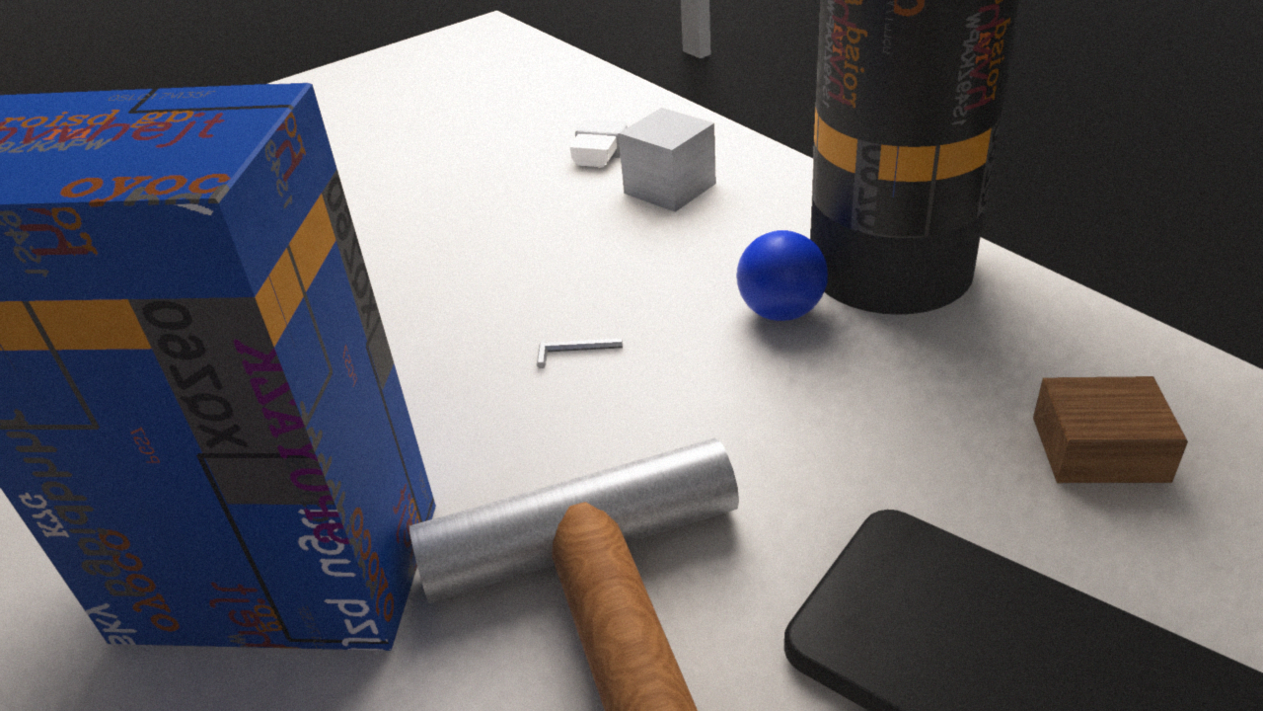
- What is the distance between the camera and the box at [200, 371]?
[A] 13.5 cm
[B] 24.7 cm
- B
- How distant is the box at [200, 371] from the hammer at [590, 559]?
[A] 12.9 cm
[B] 7.1 cm
- A
- the camera and the hammer at [590, 559] less than 73 cm apart?
[A] Yes
[B] No
- A
- Measure the straight-line distance from the ball at [781, 275] to the hex key at [574, 347].
[A] 5.7 cm
[B] 3.4 cm
[C] 16.0 cm
[D] 9.5 cm
- D
- The spot at [981, 622] further away than the hex key at [574, 347]?
[A] Yes
[B] No
- B
- farther from camera: the spot at [347, 534] than the ball at [781, 275]?
[A] No
[B] Yes
- A
- Camera distance of the spot at [83, 341]?
[A] 2.7 cm
[B] 24.4 cm
[C] 5.7 cm
[D] 11.7 cm
- B
- Please give distance of the spot at [1017, 552] from the spot at [874, 278].
[A] 14.2 cm
[B] 8.6 cm
- A
